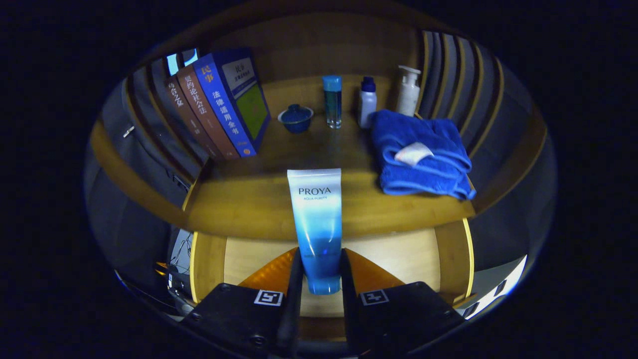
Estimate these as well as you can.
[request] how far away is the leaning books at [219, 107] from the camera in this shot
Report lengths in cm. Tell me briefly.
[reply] The leaning books at [219, 107] is at a depth of 20.0 cm.
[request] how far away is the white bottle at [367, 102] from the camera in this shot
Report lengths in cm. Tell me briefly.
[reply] The white bottle at [367, 102] is at a depth of 27.3 cm.
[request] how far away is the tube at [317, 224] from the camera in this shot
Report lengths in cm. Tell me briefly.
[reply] The tube at [317, 224] is at a depth of 11.0 cm.
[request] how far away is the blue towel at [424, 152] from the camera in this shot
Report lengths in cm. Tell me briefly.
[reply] The blue towel at [424, 152] is at a depth of 18.4 cm.
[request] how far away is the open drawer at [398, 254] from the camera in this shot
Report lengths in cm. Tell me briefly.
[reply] The open drawer at [398, 254] is at a depth of 28.0 cm.
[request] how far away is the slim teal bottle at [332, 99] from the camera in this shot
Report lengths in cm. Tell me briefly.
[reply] The slim teal bottle at [332, 99] is at a depth of 27.8 cm.
